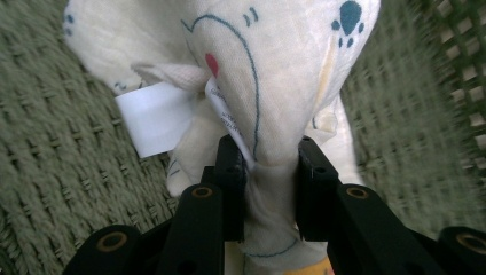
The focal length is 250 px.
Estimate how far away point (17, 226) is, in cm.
12.6
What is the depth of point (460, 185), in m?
0.148
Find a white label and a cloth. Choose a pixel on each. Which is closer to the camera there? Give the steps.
White label: pixel (156, 107), depth ≈ 9.3 cm
Cloth: pixel (277, 52), depth ≈ 7.0 cm
Compare the depths: 7.0 < 9.3
Answer: cloth
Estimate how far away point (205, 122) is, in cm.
9.2
